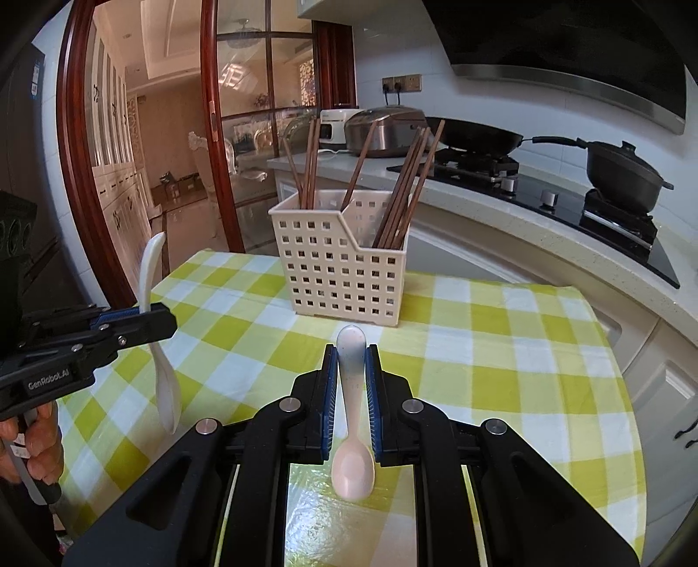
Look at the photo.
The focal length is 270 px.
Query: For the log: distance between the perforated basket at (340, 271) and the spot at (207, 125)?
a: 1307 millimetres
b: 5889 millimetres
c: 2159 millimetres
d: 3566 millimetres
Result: a: 1307 millimetres
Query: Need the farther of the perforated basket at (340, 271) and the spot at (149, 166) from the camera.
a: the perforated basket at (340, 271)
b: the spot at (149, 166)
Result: b: the spot at (149, 166)
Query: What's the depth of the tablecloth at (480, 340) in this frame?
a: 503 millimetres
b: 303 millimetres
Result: b: 303 millimetres
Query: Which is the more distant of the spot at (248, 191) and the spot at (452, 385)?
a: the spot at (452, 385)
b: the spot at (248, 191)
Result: b: the spot at (248, 191)
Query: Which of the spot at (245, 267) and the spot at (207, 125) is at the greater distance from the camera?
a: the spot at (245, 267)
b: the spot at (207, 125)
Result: b: the spot at (207, 125)
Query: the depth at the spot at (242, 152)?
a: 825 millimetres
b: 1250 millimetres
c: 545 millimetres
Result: b: 1250 millimetres
